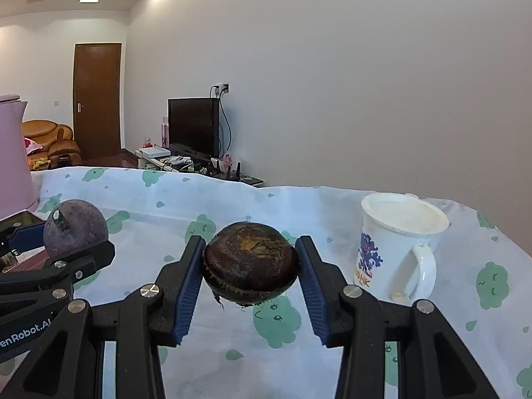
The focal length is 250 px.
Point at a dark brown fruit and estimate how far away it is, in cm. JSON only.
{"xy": [250, 262], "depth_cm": 10.0}
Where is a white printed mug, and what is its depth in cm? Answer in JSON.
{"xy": [399, 246], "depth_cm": 19.0}
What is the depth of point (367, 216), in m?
0.220
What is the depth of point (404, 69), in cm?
90.8
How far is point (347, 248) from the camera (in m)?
0.303
